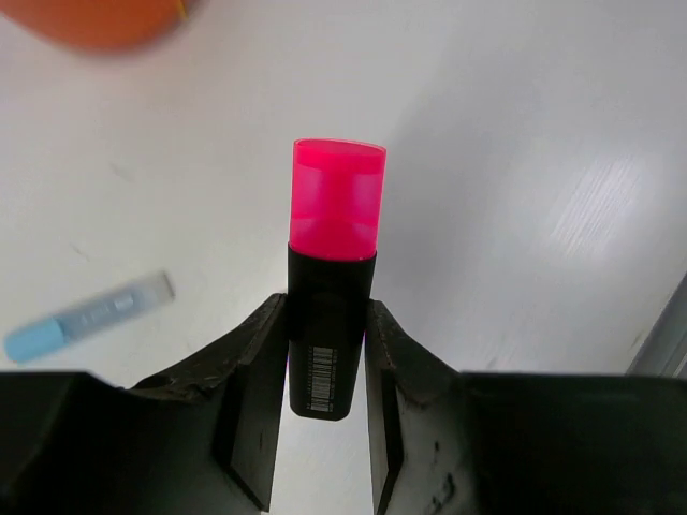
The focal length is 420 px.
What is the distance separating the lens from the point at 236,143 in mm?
299

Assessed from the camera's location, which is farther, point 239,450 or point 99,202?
point 99,202

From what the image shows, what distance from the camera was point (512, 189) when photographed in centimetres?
29.6

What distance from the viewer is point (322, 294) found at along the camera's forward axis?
13.2cm

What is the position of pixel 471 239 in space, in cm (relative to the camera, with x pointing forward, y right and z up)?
(29.5, 9.0, 1.5)

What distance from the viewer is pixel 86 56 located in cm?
30.1

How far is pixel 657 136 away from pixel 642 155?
0.055 ft

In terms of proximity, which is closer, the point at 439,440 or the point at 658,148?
the point at 439,440

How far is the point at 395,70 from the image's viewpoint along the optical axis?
298 mm

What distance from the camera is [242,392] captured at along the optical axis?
0.076 m

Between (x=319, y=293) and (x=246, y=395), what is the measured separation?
56 millimetres

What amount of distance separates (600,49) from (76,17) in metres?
0.343

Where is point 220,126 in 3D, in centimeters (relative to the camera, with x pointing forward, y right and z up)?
(29.9, -8.8, 9.6)

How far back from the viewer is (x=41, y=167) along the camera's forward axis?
300mm

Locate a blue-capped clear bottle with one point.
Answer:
[86,319]

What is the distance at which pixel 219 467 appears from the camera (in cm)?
6.6

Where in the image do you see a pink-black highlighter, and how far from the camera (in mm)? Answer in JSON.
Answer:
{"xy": [333, 268], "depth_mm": 126}

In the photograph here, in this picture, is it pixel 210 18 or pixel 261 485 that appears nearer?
pixel 261 485

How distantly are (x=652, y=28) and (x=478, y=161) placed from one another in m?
0.157
